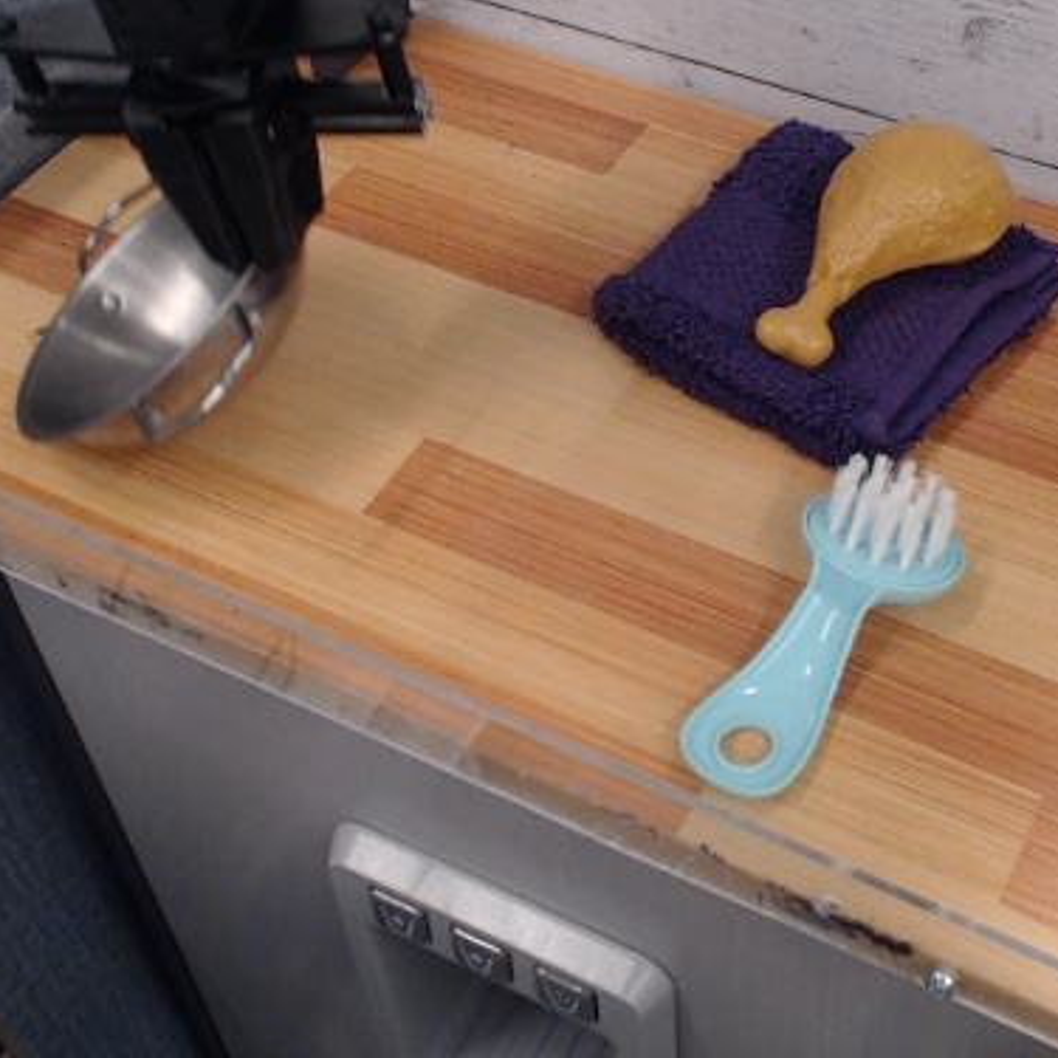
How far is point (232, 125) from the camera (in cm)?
39.1
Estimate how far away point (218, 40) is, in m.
0.378
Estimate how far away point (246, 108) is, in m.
0.391
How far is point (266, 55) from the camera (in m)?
0.381
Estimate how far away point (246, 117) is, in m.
0.390
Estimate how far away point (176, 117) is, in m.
0.397
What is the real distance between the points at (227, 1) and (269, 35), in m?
0.012
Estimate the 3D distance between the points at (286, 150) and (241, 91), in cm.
1.7
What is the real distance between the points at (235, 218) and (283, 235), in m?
0.020
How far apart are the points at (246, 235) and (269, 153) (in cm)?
4.4
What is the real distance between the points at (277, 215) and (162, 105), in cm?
3.6
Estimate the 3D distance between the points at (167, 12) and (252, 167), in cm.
4.1
